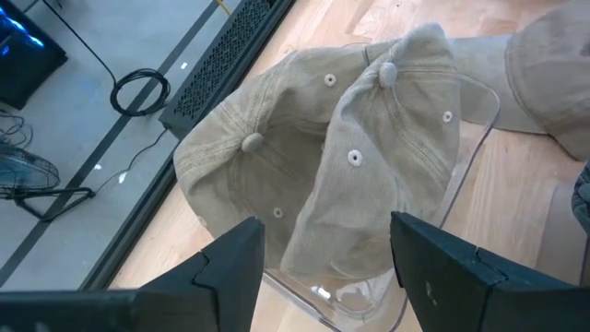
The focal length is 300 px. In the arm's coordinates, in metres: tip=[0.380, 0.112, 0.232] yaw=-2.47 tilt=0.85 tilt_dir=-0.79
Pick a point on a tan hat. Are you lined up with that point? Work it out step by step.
Tan hat: pixel (259, 156)
Where the gripper would land if it went straight down: (331, 262)
Offset right in the picture ≈ -0.048 m
Offset up in the picture ≈ 0.076 m
Picture right, in the arm's axes = (cos(yaw), sin(yaw)) = (cos(-2.47), sin(-2.47)) = (-0.783, -0.622)
Picture up, in the arm's axes = (-sin(yaw), cos(yaw)) = (0.622, -0.783)
Move = offset right × picture right + offset up × picture up = -0.048 × (-0.783, -0.622) + 0.076 × (0.622, -0.783) = (0.085, -0.030) m
Target = tip + move = (0.380, 0.112) + (0.085, -0.030) = (0.465, 0.082) m
Distance to move = √(0.085² + (-0.030)²) = 0.090 m
Lined up (within 0.02 m)? 0.090 ≥ 0.02, so no
